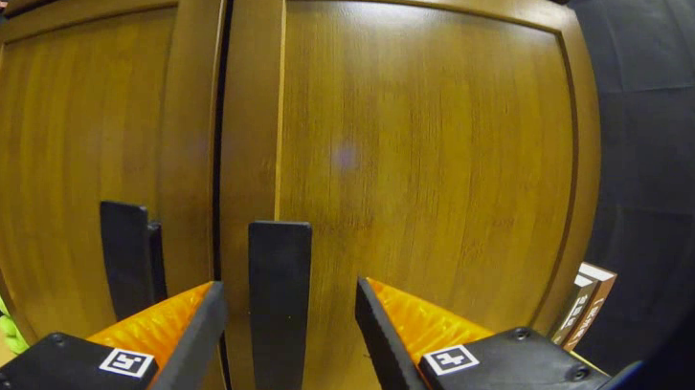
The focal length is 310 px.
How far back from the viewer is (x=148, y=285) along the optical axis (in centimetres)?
13.9

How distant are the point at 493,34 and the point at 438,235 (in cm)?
15.6

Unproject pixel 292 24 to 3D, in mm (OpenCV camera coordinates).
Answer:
(-29, -114, 153)

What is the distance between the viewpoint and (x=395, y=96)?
16.7 cm

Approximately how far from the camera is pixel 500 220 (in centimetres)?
18.9

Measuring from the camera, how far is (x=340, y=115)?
16.5 centimetres

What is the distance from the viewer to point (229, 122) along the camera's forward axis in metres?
0.157

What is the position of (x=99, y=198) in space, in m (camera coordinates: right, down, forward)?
(-0.165, 0.010, 0.157)

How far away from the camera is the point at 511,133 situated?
0.590 feet

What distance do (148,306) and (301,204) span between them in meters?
0.115

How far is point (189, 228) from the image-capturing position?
170mm

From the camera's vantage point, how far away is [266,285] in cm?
15.2

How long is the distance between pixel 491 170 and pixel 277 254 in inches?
5.53

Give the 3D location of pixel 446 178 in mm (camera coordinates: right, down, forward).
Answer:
(60, -10, 179)

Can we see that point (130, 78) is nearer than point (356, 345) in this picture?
Yes

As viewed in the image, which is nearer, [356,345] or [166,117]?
[166,117]

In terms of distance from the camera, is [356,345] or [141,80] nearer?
[141,80]

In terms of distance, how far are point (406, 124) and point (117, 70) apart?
0.194 meters

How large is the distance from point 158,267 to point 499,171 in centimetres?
22.1

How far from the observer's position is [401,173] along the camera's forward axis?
0.573ft

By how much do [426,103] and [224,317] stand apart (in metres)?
0.178
